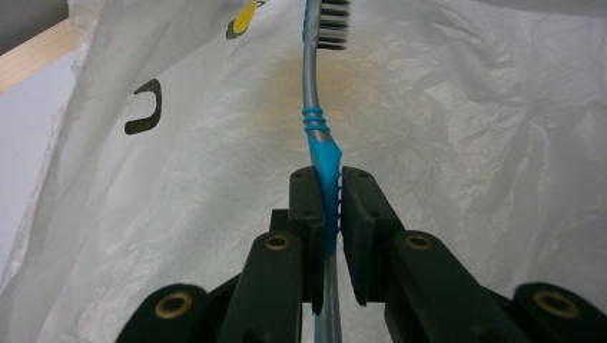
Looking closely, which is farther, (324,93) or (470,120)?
(324,93)

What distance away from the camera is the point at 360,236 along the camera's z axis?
7.7cm

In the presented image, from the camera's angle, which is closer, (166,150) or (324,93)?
(166,150)

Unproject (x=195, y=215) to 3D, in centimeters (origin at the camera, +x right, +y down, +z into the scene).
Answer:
(-6.9, 2.8, 19.9)

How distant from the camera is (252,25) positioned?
0.934 ft

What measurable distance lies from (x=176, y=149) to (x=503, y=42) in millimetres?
256

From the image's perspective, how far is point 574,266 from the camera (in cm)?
17.1

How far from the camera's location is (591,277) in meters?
0.168

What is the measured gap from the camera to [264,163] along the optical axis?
21.4 cm

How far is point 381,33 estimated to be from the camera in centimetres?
25.9

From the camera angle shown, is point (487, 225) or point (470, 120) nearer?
point (487, 225)

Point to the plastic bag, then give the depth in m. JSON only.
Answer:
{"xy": [458, 135], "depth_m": 0.209}

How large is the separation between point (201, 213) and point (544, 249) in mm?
206

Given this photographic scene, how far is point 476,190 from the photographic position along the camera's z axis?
0.638ft

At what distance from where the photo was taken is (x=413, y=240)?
0.233ft

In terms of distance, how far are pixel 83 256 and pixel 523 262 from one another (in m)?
0.259

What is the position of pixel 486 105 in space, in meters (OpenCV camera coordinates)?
(0.126, -0.046, 0.213)

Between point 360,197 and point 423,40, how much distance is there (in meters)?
0.215
